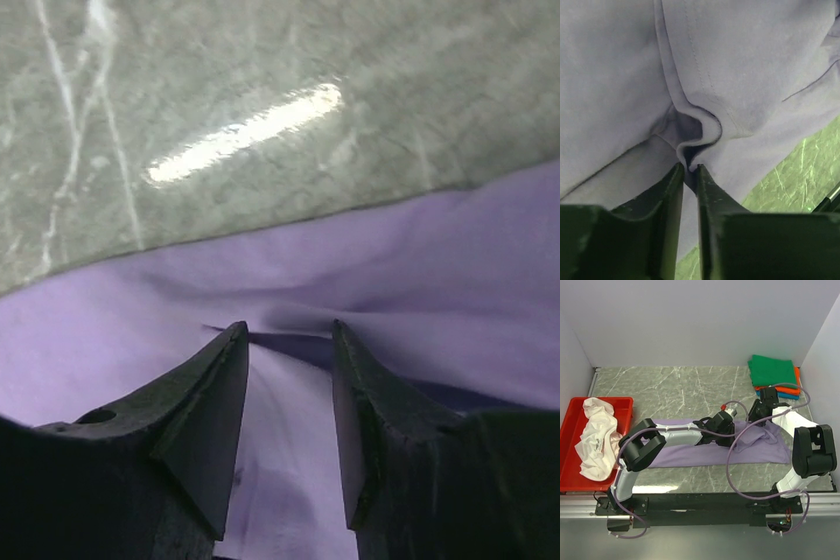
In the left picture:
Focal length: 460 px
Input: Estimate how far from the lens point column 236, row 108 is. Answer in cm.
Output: 16.6 cm
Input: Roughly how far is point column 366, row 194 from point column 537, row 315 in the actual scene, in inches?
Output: 2.7 in
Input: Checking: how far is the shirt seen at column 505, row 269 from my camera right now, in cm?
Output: 13.5 cm
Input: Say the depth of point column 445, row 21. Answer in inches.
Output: 5.2 in
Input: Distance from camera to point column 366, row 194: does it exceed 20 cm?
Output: no
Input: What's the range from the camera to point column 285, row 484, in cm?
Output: 20.6 cm
